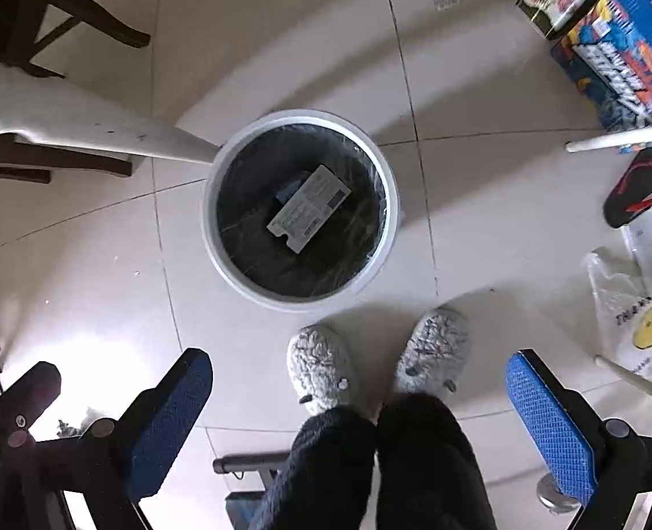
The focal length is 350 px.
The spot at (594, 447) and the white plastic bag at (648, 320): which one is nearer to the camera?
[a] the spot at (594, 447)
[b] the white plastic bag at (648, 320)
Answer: [a] the spot at (594, 447)
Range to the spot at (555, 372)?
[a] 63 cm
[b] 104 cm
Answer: [a] 63 cm
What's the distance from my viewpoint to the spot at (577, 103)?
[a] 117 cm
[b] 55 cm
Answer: [b] 55 cm
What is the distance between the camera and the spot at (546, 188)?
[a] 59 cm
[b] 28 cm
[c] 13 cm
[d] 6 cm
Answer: [a] 59 cm
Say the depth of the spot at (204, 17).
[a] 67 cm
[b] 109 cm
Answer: [a] 67 cm
